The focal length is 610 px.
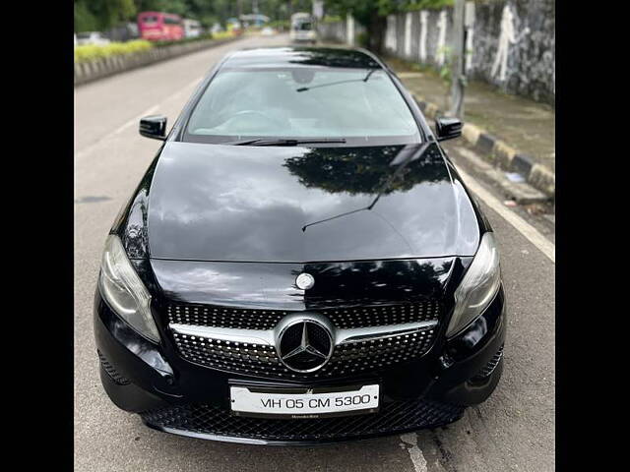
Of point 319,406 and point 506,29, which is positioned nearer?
point 319,406

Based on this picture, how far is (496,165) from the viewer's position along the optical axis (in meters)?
7.05

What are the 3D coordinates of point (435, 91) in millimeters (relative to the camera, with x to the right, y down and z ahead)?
(2561, -3062, 13031)

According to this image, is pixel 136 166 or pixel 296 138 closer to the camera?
pixel 296 138

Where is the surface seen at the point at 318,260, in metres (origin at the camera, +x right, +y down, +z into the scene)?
(0.01, 0.08, 2.15)

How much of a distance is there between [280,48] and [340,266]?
2.84m

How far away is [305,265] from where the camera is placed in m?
2.13

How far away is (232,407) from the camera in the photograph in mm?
2059

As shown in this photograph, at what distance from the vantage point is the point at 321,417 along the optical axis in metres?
2.07

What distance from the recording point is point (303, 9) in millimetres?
70938

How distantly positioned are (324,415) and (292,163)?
1.29m

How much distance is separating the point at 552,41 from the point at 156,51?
1987 cm

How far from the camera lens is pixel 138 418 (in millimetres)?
2604

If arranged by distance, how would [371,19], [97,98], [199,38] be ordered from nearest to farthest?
[97,98] → [371,19] → [199,38]

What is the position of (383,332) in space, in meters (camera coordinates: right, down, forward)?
(0.23, 0.32, 2.05)

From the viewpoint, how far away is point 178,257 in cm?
220

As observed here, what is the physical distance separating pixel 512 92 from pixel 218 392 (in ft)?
35.1

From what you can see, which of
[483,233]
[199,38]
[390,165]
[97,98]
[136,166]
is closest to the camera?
[483,233]

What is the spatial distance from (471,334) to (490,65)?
38.0ft

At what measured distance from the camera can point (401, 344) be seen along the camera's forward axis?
207 centimetres

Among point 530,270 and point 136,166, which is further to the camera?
point 136,166

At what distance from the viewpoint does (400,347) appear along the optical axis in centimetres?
208

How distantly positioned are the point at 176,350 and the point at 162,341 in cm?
6
